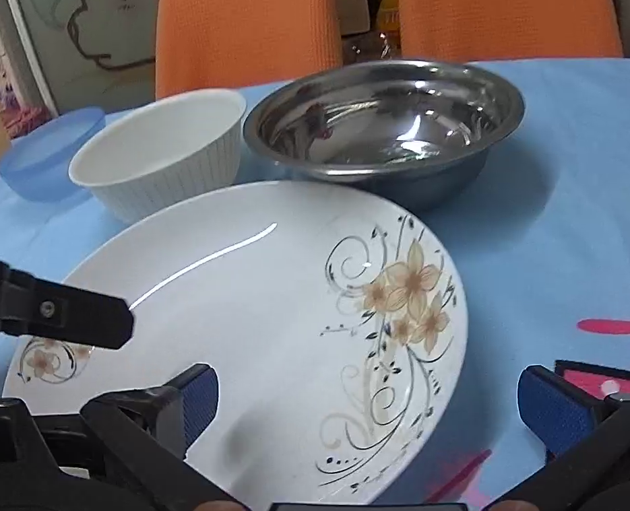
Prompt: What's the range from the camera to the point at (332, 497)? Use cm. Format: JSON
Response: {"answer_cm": 13.2}

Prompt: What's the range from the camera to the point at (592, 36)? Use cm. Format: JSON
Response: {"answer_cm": 67.4}

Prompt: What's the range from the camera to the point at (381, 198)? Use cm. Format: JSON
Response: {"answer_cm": 20.6}

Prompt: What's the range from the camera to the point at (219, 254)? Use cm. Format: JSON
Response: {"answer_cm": 23.2}

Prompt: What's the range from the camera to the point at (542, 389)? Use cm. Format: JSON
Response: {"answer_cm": 11.0}

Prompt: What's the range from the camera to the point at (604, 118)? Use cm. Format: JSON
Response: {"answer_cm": 28.1}

